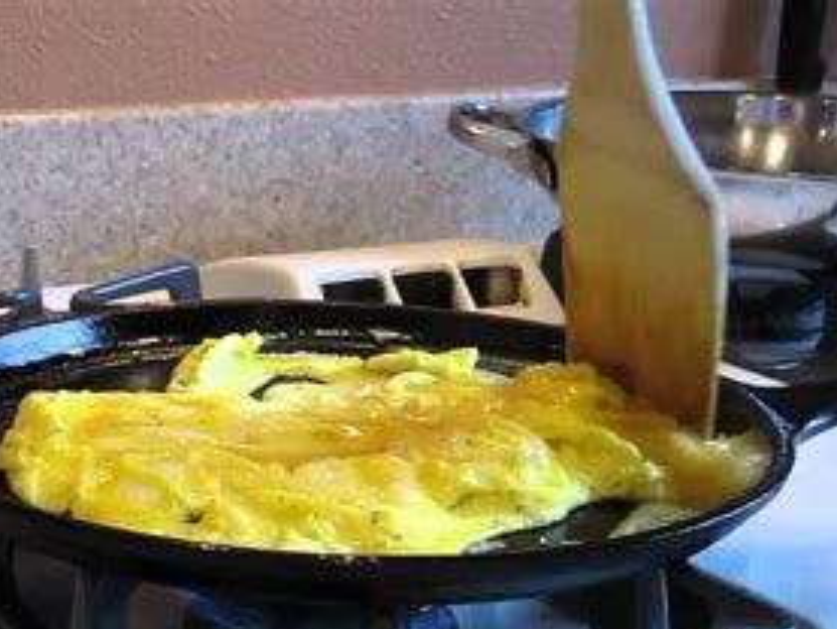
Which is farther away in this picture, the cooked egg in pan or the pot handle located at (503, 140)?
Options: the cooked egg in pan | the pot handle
the pot handle
